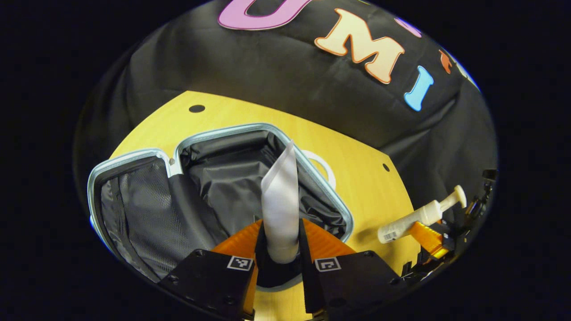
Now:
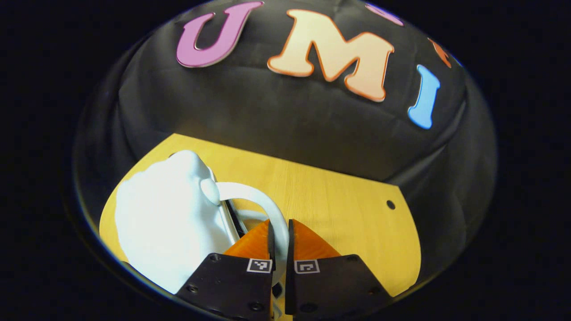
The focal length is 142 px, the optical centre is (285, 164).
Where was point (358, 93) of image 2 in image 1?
[373, 75]
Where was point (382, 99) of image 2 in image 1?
[387, 82]
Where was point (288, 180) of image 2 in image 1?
[309, 134]
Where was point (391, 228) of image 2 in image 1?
[387, 184]
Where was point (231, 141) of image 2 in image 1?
[255, 97]
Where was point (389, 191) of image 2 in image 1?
[381, 157]
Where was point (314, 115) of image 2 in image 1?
[336, 84]
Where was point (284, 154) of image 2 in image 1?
[303, 113]
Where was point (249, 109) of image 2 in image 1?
[284, 70]
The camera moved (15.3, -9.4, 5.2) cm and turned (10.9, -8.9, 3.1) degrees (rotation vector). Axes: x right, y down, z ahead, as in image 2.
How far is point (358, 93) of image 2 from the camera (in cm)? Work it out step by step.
In image 1: (373, 75)
Lens distortion: too large to triangulate
Depth by eye ≈ 31.8 cm
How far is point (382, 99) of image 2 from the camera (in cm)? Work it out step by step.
In image 1: (387, 82)
Lens distortion: too large to triangulate
Depth by eye ≈ 31.5 cm
